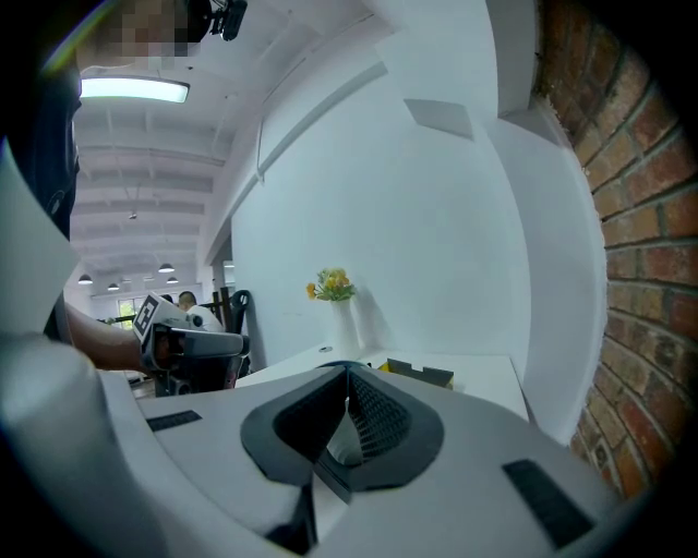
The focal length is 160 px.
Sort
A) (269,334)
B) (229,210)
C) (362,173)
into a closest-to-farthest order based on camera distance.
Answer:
(362,173) → (269,334) → (229,210)

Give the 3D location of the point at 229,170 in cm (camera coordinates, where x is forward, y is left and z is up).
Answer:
(173.0, 166.4, 153.2)

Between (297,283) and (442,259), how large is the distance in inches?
30.81

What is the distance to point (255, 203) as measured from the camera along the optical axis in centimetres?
129.3

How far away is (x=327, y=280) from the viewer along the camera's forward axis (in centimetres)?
57.3

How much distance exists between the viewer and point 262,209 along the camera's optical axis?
1208mm

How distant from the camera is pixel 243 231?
59.34 inches

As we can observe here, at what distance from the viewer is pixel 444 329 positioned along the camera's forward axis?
1.624ft

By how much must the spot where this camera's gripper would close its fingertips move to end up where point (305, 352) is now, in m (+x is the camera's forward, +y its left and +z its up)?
(0.640, 0.204, -0.295)

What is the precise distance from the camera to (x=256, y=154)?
1.138 meters

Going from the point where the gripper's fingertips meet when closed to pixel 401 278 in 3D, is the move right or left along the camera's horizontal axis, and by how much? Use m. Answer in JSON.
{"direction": "right", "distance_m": 0.194}

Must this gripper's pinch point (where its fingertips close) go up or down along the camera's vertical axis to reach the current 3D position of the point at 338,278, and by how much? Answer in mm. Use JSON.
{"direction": "up", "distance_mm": 61}

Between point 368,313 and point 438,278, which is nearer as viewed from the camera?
point 438,278

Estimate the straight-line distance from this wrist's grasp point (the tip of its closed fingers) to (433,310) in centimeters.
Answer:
50.3

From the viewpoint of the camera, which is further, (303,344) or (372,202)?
(303,344)

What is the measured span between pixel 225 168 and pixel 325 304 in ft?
9.353

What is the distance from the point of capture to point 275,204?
106.8cm

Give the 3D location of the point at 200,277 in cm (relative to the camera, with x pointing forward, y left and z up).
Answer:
(402.4, 457.3, 10.5)

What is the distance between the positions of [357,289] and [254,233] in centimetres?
117.3

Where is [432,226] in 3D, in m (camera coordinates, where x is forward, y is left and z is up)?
(0.492, -0.271, 0.179)

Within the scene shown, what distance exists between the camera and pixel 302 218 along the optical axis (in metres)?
0.883

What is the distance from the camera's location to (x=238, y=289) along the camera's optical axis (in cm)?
176.3

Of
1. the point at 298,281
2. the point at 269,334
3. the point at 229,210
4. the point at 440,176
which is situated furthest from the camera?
the point at 229,210

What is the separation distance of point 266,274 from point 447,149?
132.8 centimetres

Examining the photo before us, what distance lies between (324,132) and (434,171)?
2.263ft

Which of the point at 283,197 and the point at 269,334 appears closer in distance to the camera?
the point at 283,197

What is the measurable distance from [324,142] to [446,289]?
94.0cm
